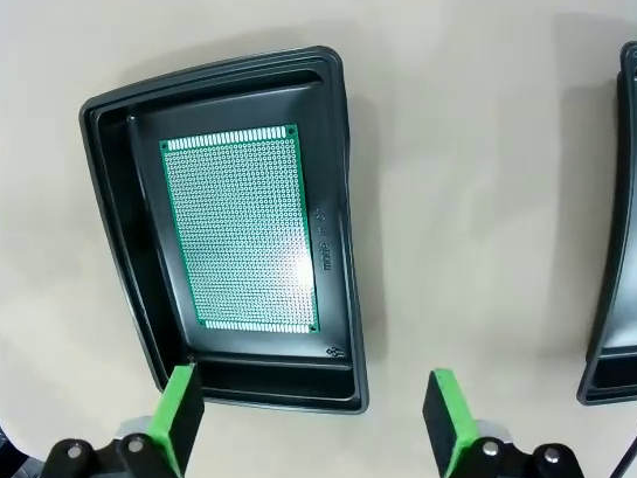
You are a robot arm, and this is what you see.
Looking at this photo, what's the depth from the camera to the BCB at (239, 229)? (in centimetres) 22.8 centimetres
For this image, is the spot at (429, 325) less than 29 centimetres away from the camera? Yes
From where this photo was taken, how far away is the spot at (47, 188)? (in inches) 9.7 inches
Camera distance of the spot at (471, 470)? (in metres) 0.082 metres
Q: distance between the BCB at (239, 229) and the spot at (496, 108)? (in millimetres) 149 millimetres
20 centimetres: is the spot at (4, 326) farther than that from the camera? Yes
